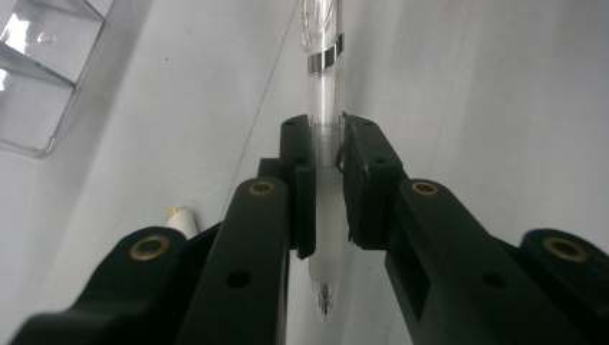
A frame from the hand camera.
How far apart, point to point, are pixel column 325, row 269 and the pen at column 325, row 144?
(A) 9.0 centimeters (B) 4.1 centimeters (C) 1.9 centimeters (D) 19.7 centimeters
B
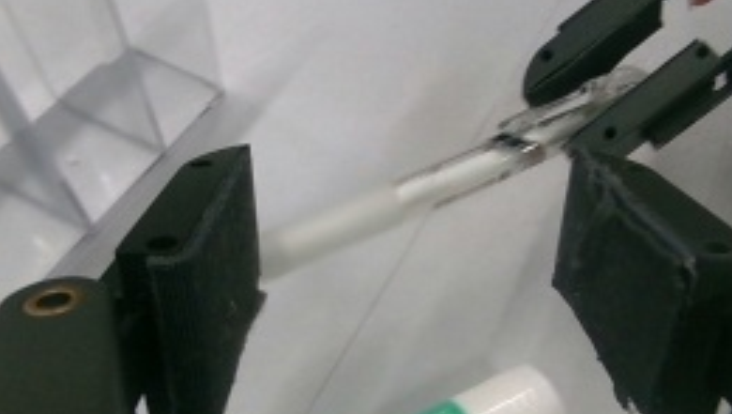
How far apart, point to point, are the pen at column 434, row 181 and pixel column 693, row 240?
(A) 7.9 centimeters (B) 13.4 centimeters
A
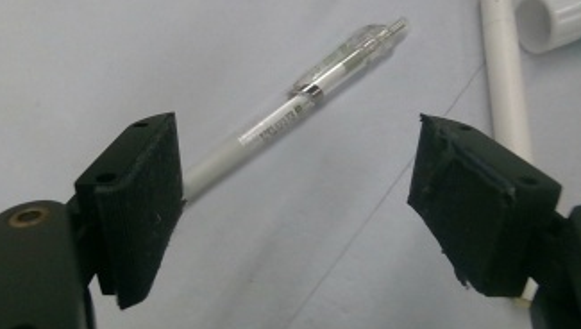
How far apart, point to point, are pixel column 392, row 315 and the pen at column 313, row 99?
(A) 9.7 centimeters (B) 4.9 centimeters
A
